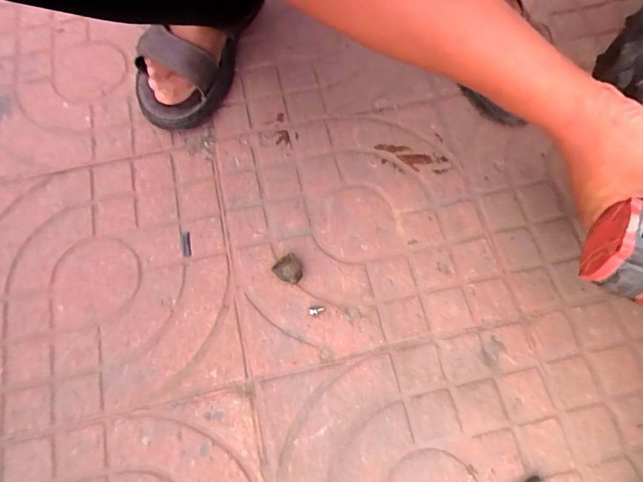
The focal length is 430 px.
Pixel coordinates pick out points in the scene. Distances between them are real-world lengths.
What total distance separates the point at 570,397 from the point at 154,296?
0.45 meters

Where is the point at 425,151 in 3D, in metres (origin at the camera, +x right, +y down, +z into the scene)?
(0.131, -0.112, 0.548)

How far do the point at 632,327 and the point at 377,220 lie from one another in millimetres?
295

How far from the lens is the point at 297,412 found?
1.437ft

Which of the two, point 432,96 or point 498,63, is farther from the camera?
point 432,96

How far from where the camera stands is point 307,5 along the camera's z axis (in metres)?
0.30

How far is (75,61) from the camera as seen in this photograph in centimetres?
62.6

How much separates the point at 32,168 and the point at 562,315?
675mm

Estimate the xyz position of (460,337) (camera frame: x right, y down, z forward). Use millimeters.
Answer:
(148, 103, 465)

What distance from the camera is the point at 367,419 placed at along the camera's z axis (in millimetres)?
437

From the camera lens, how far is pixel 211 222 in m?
0.52

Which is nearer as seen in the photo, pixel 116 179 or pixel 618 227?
pixel 618 227

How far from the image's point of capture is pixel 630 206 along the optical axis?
284 mm

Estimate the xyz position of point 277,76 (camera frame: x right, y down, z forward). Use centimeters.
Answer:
(-6.0, -22.6, 59.7)

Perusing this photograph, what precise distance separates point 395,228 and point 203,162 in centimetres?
25.3

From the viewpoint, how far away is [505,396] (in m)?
0.44

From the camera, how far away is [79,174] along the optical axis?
1.797 ft

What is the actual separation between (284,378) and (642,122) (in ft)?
1.22

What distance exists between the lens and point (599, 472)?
0.42 meters

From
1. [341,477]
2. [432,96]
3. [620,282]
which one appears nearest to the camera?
[620,282]

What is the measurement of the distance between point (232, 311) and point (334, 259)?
12.8cm

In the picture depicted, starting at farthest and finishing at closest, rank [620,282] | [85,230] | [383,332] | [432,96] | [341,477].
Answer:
1. [432,96]
2. [85,230]
3. [383,332]
4. [341,477]
5. [620,282]
